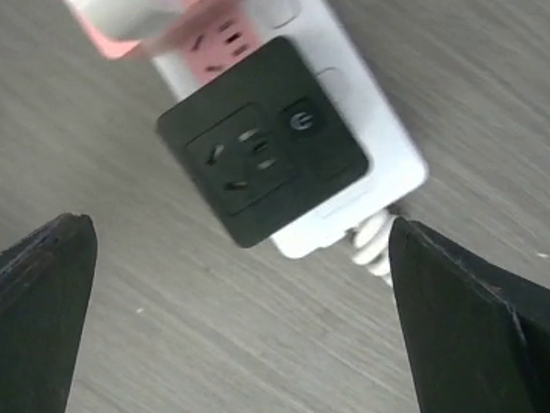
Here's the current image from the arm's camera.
[request] Picture a shutter sliding down over the image from the top. Which gets covered first: the black adapter at x=261, y=140 or the white power strip at x=288, y=6?
[reply] the white power strip
[request] In OpenGL-style texture coordinates with v = 0 at the bottom of the image, which has the greater v, the black adapter at x=261, y=140 or the white power strip at x=288, y=6?
[reply] the white power strip
